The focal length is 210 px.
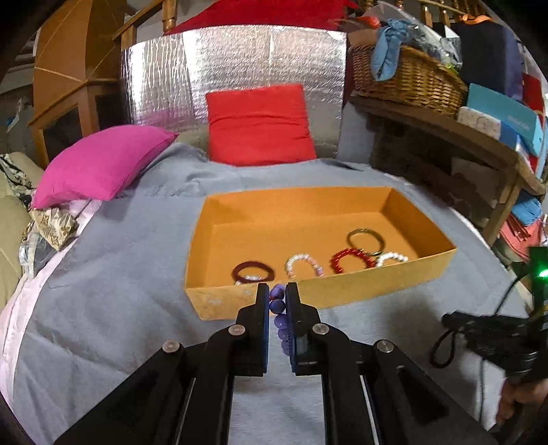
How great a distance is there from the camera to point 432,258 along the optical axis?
8.43 inches

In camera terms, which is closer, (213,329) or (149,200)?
(213,329)

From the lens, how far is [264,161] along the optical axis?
696 mm

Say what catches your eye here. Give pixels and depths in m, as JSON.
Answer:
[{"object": "orange box", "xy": [360, 293], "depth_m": 0.229}]

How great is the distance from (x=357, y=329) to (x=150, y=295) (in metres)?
0.28

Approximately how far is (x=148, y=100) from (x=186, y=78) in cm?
19.1

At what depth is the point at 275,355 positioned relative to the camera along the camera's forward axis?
7.67 inches

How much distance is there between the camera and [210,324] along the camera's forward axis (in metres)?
0.22

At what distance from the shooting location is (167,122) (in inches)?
29.54

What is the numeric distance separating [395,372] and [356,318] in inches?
7.68

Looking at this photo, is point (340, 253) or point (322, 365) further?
point (340, 253)

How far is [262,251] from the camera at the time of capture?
0.32 m

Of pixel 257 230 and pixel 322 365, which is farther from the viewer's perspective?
pixel 257 230

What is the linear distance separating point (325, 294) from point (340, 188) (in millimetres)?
217

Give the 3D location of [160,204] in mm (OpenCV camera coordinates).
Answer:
(-258, -69, 429)

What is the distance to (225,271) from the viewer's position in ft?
0.94

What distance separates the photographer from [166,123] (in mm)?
749

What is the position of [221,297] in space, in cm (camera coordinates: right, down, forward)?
(-5.2, 6.3, 19.8)
